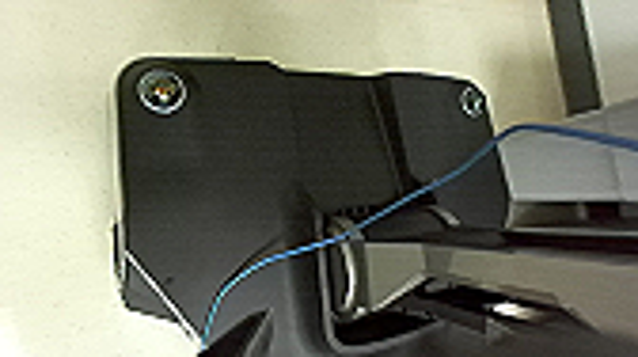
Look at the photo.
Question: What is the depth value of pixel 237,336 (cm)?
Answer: 10.9

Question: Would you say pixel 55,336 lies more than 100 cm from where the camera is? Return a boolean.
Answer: false

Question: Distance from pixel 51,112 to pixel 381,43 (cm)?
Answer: 78.2

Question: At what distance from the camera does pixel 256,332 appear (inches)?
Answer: 4.3

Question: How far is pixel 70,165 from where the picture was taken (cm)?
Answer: 63.0

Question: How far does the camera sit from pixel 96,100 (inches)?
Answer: 26.0

